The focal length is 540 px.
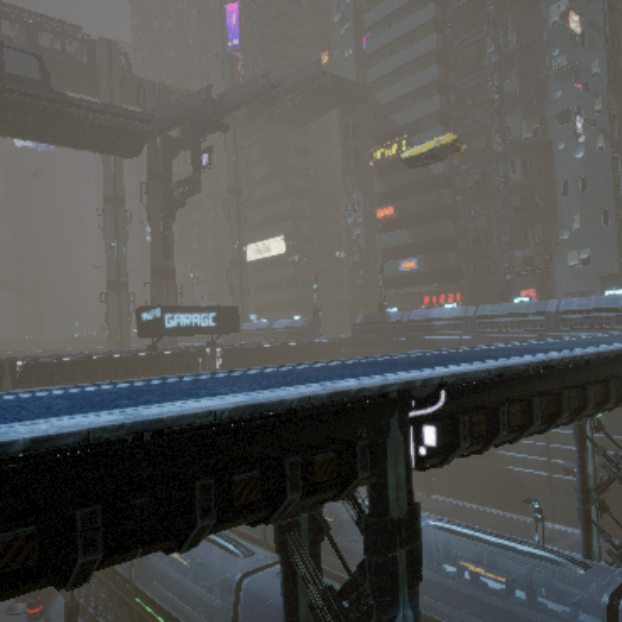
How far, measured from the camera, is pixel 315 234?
2936 inches

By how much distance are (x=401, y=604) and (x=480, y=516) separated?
98.0ft

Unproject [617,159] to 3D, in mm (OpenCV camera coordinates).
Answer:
(24379, -12034, 43430)

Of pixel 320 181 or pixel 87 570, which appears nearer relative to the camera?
pixel 87 570

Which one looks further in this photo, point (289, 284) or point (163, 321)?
point (289, 284)

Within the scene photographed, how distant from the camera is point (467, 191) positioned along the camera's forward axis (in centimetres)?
5296

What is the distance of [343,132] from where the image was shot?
6381 cm

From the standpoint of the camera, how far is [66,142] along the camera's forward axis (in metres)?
40.9

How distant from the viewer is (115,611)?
24131mm

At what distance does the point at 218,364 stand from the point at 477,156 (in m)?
31.7

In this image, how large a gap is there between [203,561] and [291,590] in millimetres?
11581

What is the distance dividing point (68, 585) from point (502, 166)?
48.8 m

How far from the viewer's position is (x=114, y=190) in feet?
188

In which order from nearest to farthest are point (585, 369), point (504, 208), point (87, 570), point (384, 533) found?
point (87, 570)
point (384, 533)
point (585, 369)
point (504, 208)

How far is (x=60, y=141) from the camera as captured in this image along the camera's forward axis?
40.3 m

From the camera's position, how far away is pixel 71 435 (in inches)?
177

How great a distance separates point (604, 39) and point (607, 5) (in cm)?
360

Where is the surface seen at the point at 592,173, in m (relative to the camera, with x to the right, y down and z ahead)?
(22.77, -11.16, 44.18)

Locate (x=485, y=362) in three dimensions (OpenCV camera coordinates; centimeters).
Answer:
(327, 97, 1018)

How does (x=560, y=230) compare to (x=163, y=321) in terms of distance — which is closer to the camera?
(x=163, y=321)

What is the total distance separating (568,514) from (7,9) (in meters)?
67.2

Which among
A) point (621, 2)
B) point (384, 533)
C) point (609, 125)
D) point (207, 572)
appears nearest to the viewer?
point (384, 533)

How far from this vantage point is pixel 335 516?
26.2m
